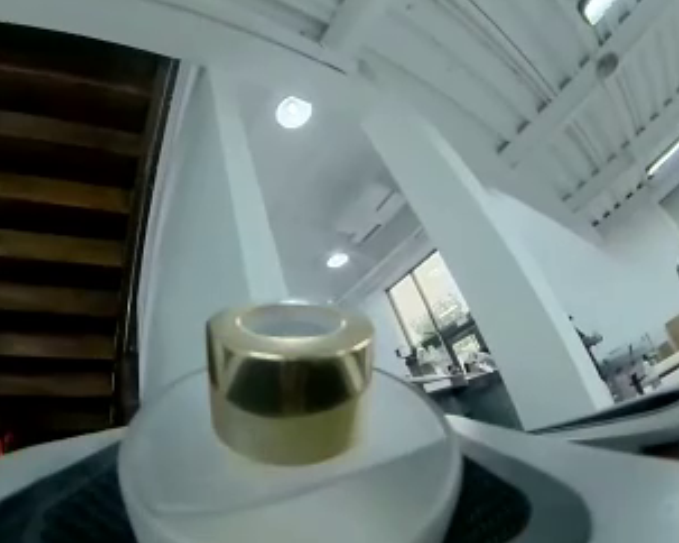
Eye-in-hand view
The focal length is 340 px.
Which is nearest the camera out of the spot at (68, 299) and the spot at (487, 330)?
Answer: spot at (487, 330)
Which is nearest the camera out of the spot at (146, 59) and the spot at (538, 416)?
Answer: spot at (538, 416)
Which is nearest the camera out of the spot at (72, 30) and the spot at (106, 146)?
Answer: spot at (72, 30)
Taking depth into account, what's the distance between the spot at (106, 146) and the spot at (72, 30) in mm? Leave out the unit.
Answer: 508
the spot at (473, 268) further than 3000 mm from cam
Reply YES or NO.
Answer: NO
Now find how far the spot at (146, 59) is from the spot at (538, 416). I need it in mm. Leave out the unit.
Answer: 2070
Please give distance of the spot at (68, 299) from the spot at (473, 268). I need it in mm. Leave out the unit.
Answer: 1832
